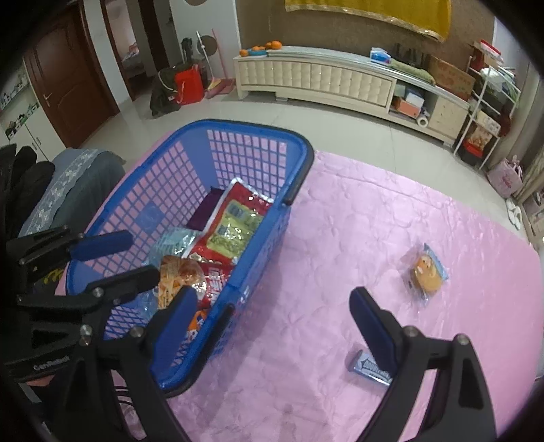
Operator: depth from camera for the gum pack at pixel x=369, y=367
Robot: around 17.3 centimeters
Operator: whether point x=312, y=108 is farther from the viewer than point x=170, y=240
Reply YES or NO.
Robot: YES
Operator: Say the depth of the wrapped cake at pixel x=426, y=270.
Robot: around 21.6 centimeters
Operator: Guess how far the pink bench at pixel x=340, y=238 is from the lens.
Robot: around 27.6 centimeters
Operator: Measure how far the pink bench at pixel x=340, y=238 and the wrapped cake at pixel x=426, y=270 are from each other.
Robot: around 13.3 centimeters
